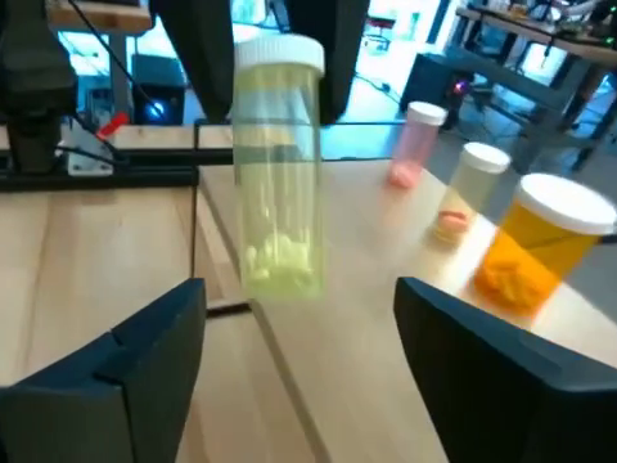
Stretching a string straight from the camera to each, which of the yellow medicine bottle at (277, 193) or the orange bottle at (537, 245) needs less string?
The yellow medicine bottle
If the gripper moves right in the camera's view, relative to the orange bottle at (537, 245) is it heading away from it or toward it?
Toward it
Is it wrong to say the orange bottle at (537, 245) isn't to the right of the yellow medicine bottle at (277, 193)?
Yes
